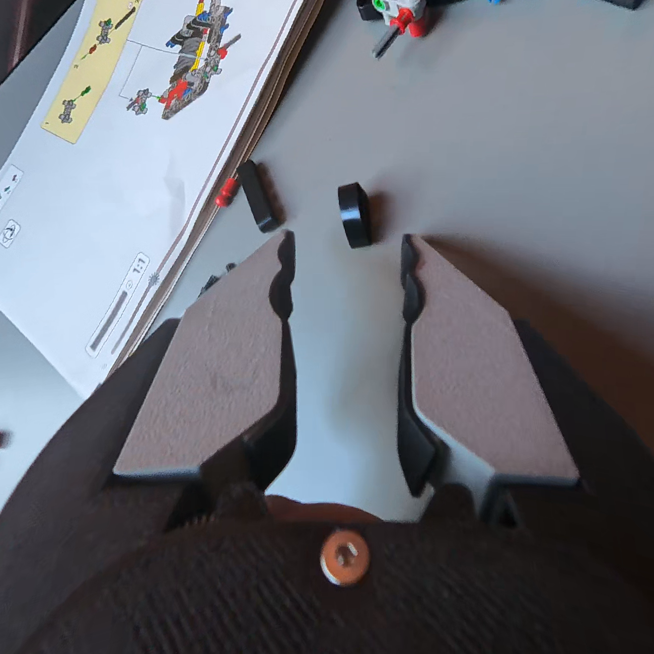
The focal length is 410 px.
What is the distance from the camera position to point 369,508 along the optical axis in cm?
14.6

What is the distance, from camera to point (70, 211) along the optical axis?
24.0cm

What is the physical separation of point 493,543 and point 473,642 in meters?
0.011

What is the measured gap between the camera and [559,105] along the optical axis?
0.446ft

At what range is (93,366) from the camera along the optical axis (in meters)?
0.207

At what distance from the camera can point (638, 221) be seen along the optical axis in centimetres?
12.2

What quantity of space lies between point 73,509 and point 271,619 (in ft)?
0.111

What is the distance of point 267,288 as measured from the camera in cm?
10.3

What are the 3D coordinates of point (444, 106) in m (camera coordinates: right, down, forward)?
(0.049, -0.093, 0.155)

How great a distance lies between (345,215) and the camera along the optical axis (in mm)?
151

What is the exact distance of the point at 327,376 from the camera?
159mm

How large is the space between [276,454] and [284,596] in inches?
1.10

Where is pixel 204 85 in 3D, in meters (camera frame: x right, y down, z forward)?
(-0.064, -0.128, 0.202)

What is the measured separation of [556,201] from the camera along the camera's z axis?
13.3 centimetres

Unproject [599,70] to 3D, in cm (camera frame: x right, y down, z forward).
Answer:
(10.0, -9.5, 13.2)
